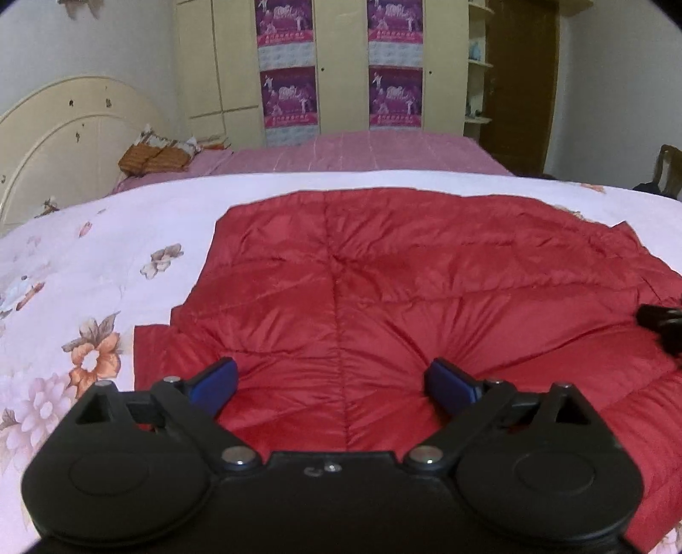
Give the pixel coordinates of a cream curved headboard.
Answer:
(73, 137)

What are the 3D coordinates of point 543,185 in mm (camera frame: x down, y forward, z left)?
(-179, 441, -357)

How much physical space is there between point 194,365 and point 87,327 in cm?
15.2

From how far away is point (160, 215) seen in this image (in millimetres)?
363

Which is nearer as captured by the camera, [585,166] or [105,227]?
[105,227]

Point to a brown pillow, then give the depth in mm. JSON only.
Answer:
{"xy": [151, 163], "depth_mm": 1331}

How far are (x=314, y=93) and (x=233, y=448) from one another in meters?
2.354

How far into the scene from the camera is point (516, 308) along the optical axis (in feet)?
0.505

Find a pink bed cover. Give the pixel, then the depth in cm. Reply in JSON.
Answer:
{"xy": [362, 154], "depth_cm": 138.7}

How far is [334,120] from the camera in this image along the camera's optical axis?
2.071 metres

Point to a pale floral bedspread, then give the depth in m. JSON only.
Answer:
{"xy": [85, 277], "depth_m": 0.269}

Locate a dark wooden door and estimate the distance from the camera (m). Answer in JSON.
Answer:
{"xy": [520, 81], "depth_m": 2.107}

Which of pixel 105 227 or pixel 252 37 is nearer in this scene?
pixel 105 227

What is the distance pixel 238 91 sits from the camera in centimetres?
188.9

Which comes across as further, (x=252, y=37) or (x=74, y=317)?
(x=252, y=37)

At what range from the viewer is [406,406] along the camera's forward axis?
0.139m

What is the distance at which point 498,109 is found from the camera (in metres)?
2.312

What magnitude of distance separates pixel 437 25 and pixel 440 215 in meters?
2.341

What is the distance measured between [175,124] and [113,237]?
1.987 meters

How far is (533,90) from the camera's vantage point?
2153 mm

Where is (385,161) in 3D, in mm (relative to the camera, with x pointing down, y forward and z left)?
(-556, 1297, -216)

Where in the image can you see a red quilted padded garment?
(384, 298)

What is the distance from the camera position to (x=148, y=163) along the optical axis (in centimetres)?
132.3
